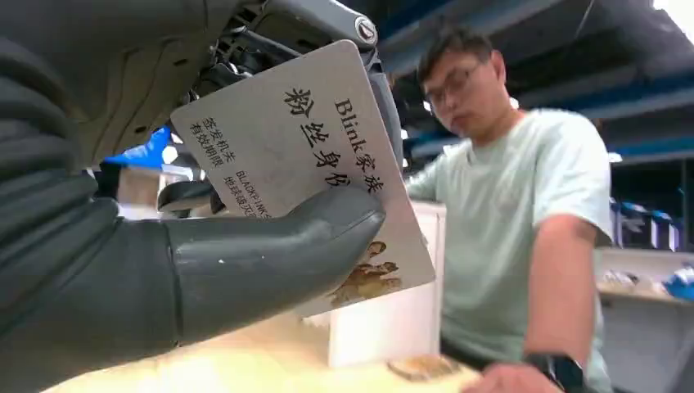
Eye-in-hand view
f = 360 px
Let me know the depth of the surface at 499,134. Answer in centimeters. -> 72.6
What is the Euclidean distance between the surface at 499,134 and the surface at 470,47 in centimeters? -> 18.4
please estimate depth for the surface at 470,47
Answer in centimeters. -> 67.5
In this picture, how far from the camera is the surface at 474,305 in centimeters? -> 72.0
